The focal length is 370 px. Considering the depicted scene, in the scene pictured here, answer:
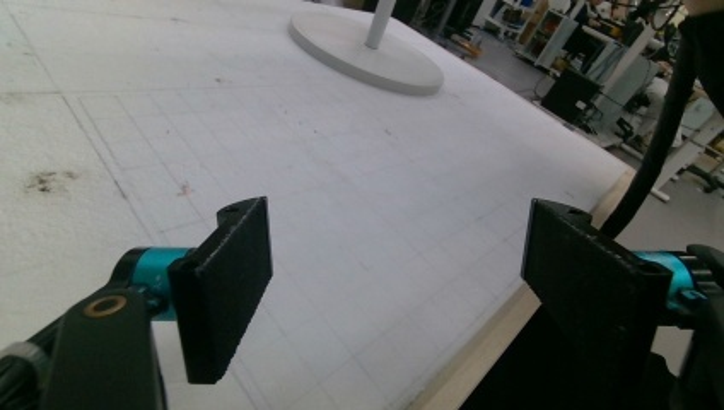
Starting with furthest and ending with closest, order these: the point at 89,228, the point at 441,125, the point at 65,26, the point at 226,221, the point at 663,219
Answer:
the point at 663,219, the point at 441,125, the point at 65,26, the point at 89,228, the point at 226,221

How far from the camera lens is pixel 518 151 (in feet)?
1.373

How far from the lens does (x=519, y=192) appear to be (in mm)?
338

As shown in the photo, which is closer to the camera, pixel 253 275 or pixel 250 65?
pixel 253 275

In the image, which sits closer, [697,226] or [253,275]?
[253,275]

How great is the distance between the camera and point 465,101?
0.485 metres

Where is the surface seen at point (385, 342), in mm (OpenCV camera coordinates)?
(10, 63, 169)

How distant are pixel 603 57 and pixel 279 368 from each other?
3841mm

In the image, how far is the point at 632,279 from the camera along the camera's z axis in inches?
2.62

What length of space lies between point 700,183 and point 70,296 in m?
4.610

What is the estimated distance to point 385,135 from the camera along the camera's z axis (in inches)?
12.77

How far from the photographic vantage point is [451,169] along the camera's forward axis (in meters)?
0.321

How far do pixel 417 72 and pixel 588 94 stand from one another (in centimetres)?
282.3

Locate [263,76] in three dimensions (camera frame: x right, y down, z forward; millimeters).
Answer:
(-87, -114, 328)

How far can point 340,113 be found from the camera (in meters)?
0.326

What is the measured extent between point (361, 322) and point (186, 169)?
0.414ft

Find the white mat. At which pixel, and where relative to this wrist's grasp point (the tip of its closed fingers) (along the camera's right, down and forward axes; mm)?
(359, 171), offset (-12, -31, 154)

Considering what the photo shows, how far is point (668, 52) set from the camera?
2.815 m
